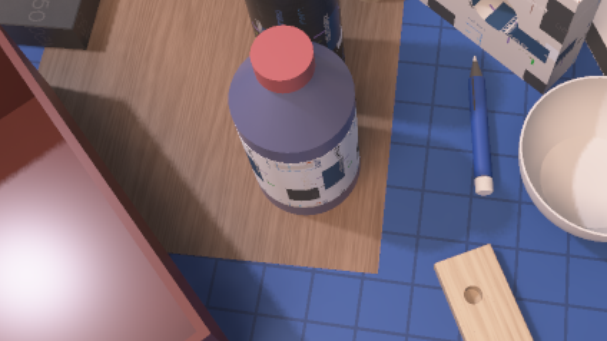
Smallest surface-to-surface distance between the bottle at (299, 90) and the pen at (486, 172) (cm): 7.0 centimetres
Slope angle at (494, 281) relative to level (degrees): 0 degrees
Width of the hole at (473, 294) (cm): 1.1 centimetres
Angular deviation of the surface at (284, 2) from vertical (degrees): 0 degrees
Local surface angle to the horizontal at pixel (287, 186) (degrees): 90 degrees
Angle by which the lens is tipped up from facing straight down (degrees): 22 degrees
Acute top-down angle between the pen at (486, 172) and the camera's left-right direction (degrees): 89 degrees
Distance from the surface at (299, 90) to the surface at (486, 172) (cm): 15.4 centimetres
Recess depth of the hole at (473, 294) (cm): 0.9 centimetres
